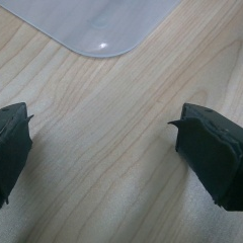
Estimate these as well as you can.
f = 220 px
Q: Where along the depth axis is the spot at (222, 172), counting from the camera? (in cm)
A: 6.9cm.
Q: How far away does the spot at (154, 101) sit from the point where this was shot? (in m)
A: 0.119m.
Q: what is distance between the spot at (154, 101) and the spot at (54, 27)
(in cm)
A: 7.7cm.
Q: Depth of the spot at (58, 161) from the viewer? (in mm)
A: 98mm.
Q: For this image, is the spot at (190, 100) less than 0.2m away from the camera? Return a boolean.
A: True
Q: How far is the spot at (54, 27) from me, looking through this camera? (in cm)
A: 13.1cm.
